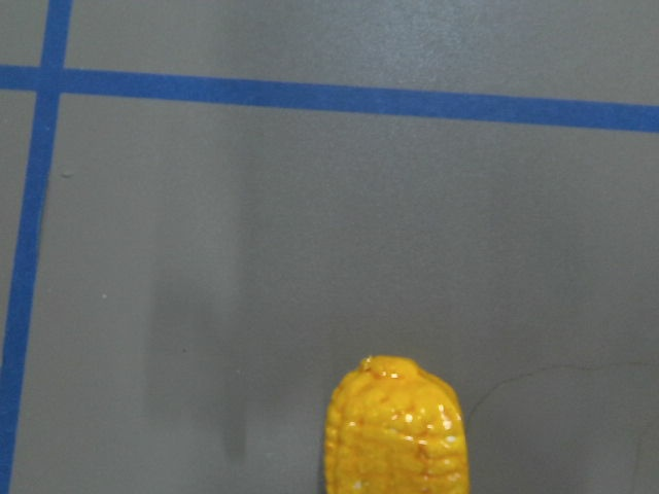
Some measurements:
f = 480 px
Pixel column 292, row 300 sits 18.0 cm from the camera.
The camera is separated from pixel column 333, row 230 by 18.1 cm.
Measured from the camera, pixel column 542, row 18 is 18.0 cm away.
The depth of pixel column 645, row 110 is 17.6 cm.
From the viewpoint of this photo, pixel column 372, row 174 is 18.1 cm away.
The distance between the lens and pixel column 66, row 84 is 19.0 cm.
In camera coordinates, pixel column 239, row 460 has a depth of 17.9 cm.
